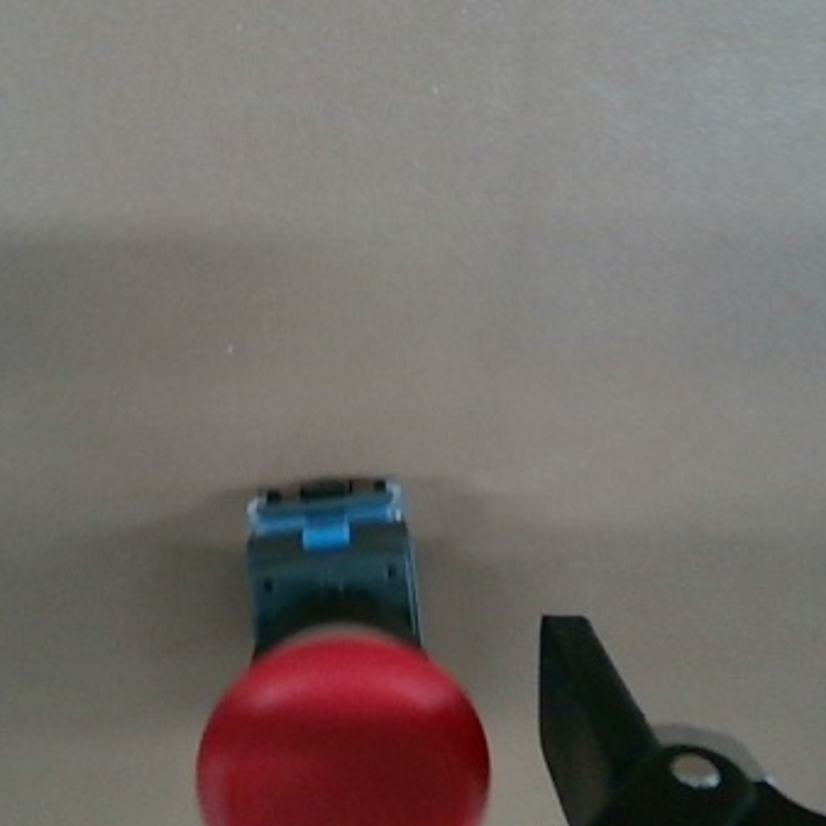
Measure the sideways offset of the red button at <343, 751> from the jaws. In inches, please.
right 0.5
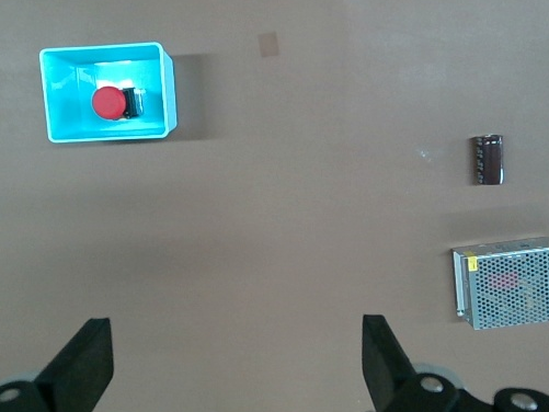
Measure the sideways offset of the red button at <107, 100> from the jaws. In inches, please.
left 6.7
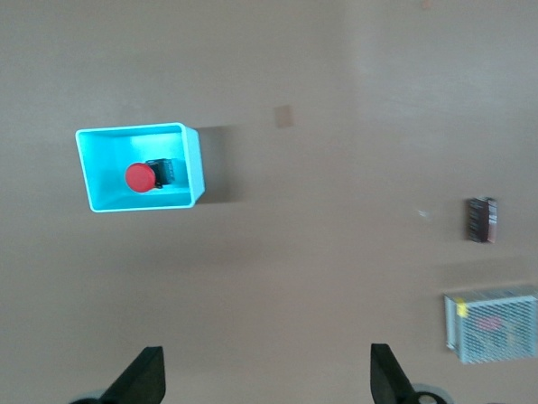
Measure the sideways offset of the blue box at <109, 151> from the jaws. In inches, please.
left 9.9
